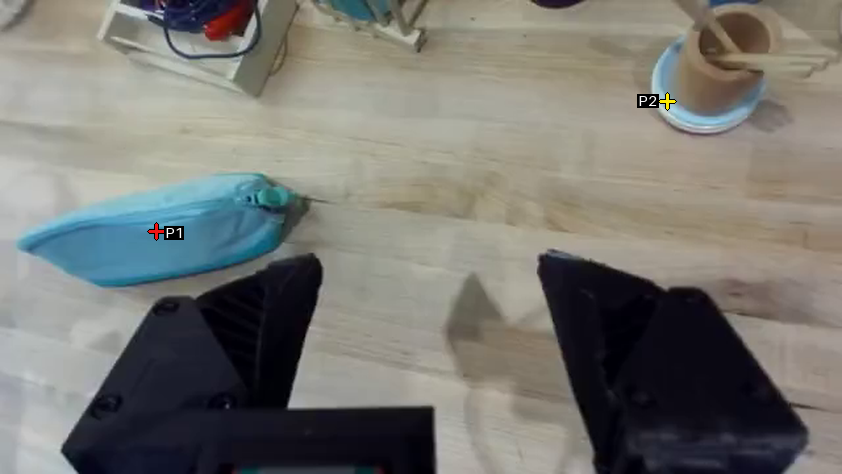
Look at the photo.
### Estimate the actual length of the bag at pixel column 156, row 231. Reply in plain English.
Based on the photo, the length of the bag at pixel column 156, row 231 is estimated at 24.2 cm.

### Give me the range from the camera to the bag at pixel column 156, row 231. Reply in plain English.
The distance from the camera to the bag at pixel column 156, row 231 is 39.7 cm.

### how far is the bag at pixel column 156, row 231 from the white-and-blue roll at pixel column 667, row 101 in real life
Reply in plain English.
The bag at pixel column 156, row 231 lies at a distance from the white-and-blue roll at pixel column 667, row 101 of about 42.7 cm.

